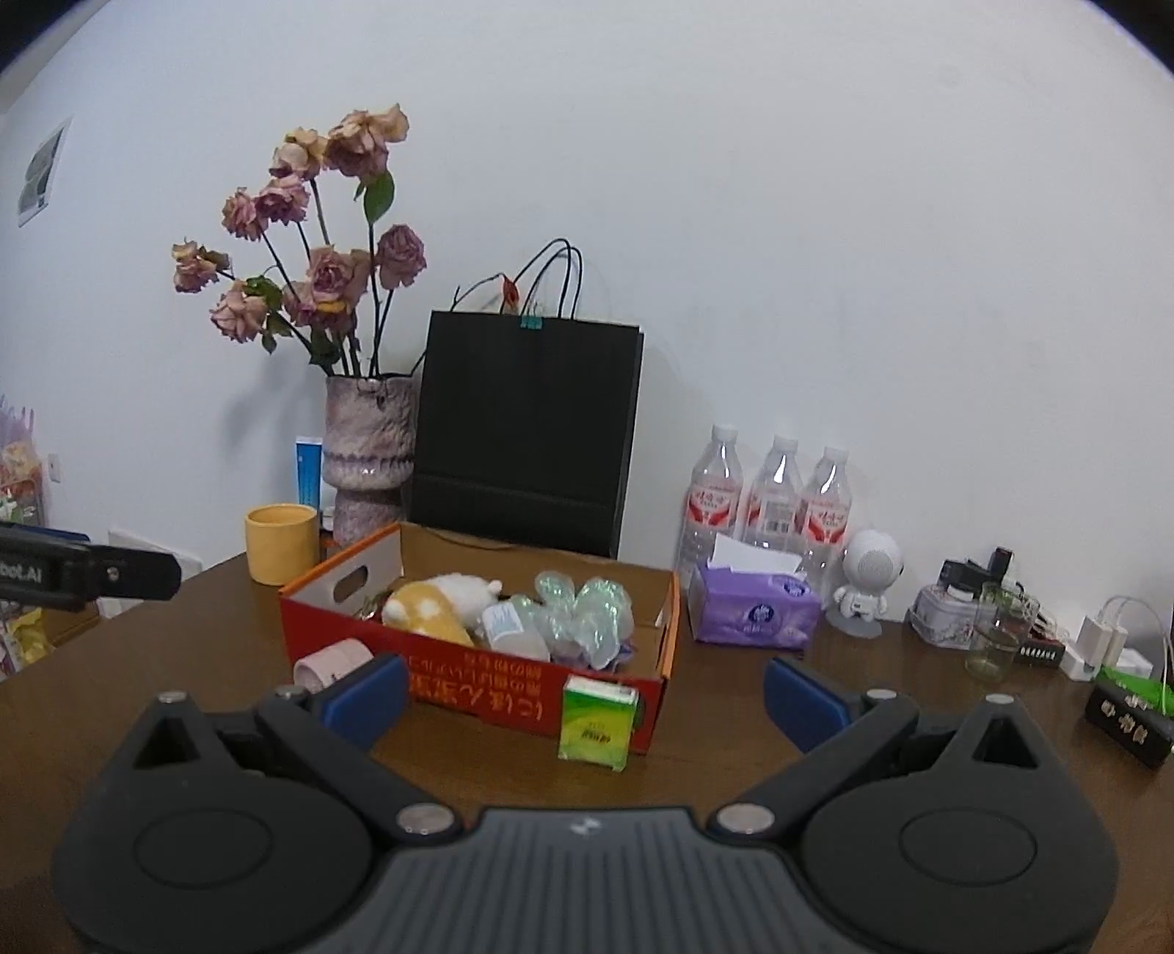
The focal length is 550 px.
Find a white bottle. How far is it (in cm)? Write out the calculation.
Location: (711, 505)
Opposite edges: (685, 503), (736, 512)
Size in the image = √((736 − 685)² + (512 − 503)²) = 52 px
True size ≈ 6.5 cm
Depth = focal length × true size / size in the image = 550 × 6.5 / 52 = 68.8 cm
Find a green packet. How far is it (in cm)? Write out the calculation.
Location: (596, 710)
Opposite edges: (562, 716), (632, 730)
Size in the image = √((632 − 562)² + (730 − 716)²) = 71 px
True size ≈ 5.0 cm
Depth = focal length × true size / size in the image = 550 × 5.0 / 71 = 38.7 cm
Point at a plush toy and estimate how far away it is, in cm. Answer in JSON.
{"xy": [442, 607], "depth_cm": 45.4}
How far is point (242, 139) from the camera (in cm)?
68.3
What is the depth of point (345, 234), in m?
0.708
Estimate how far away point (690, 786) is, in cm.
36.5
